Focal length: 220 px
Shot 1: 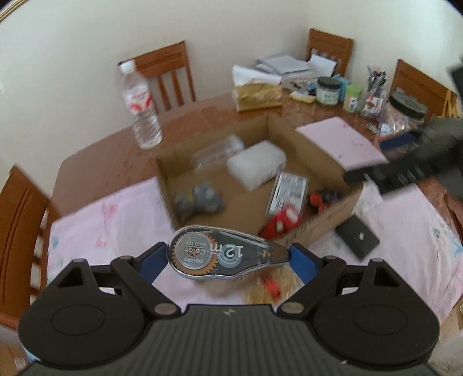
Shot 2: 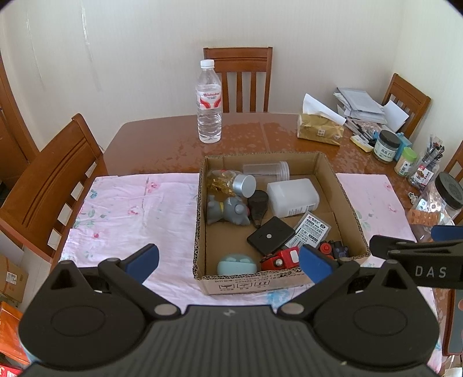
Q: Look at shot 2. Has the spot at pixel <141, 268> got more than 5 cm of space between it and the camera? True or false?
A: true
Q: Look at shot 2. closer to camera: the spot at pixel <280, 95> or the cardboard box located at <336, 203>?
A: the cardboard box located at <336, 203>
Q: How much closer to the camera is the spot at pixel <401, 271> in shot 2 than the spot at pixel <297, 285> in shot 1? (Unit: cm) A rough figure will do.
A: 16 cm
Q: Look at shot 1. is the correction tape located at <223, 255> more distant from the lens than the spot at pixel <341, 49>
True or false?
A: false
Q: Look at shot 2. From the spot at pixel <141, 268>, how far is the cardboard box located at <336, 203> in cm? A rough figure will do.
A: 36 cm
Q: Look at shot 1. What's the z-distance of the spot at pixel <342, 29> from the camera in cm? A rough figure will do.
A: 92 cm
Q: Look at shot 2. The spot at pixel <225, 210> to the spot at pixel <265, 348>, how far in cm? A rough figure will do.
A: 31 cm
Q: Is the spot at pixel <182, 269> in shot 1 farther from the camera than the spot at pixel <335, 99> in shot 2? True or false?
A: false
